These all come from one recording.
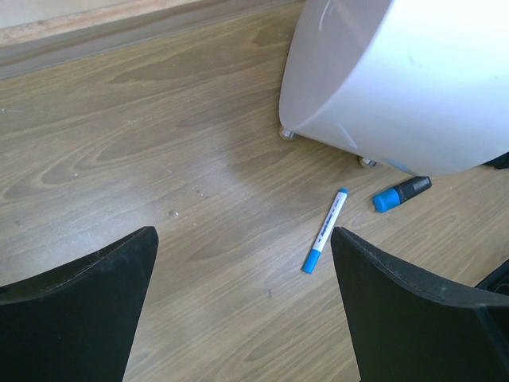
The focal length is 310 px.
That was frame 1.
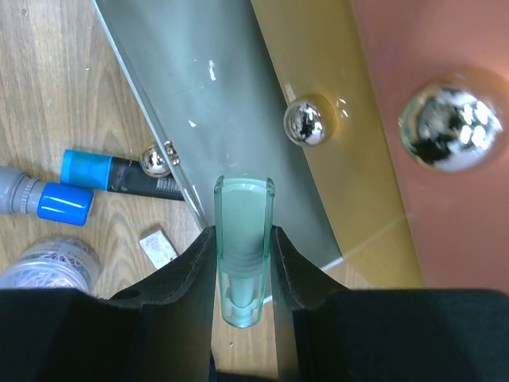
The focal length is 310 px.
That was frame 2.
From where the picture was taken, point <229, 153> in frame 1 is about 0.385 meters away.
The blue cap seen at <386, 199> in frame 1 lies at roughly 0.431 meters from the camera.
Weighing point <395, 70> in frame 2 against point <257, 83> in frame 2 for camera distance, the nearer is point <395, 70> in frame 2.
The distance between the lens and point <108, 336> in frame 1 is 0.101 meters.
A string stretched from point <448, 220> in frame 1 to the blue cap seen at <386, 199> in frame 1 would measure 0.135 meters.
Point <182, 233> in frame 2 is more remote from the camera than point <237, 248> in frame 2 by 0.137 meters.
